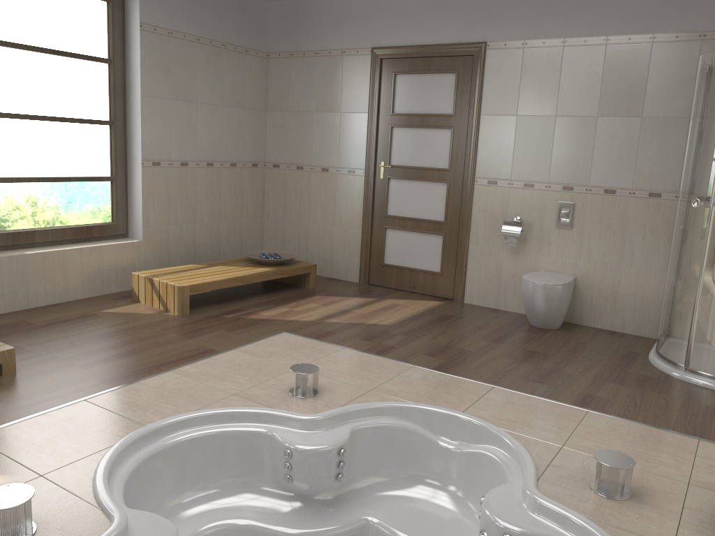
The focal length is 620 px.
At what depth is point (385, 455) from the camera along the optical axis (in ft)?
9.95

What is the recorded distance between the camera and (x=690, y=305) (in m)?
3.66

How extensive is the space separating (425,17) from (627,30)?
161 cm

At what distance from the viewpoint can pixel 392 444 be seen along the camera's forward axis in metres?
3.03

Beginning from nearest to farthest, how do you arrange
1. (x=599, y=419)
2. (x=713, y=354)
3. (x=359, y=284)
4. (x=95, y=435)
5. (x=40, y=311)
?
(x=95, y=435), (x=599, y=419), (x=713, y=354), (x=40, y=311), (x=359, y=284)

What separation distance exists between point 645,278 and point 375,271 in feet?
7.58

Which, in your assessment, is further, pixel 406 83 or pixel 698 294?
pixel 406 83

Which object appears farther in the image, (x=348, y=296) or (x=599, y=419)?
(x=348, y=296)

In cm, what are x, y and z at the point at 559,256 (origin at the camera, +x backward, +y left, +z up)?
(-482, -157, 9)

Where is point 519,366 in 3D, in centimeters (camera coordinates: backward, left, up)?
(-376, -99, -60)

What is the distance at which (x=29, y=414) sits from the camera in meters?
2.78

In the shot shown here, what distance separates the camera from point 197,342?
3896 mm

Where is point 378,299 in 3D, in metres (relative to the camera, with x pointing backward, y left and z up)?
(-5.26, -0.18, -0.27)

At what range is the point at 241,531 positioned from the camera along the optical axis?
2.73 metres

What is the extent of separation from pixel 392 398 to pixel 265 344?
3.56ft

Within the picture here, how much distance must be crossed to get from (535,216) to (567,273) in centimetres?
51

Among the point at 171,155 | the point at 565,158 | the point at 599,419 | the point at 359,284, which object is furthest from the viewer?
the point at 359,284

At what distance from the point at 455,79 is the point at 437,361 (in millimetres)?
2520

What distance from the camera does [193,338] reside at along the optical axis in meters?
3.96

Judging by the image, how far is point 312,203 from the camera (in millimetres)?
6049

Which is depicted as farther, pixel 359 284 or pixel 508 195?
pixel 359 284

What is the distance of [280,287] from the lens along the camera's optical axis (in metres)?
5.53

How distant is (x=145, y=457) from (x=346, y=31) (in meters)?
4.28
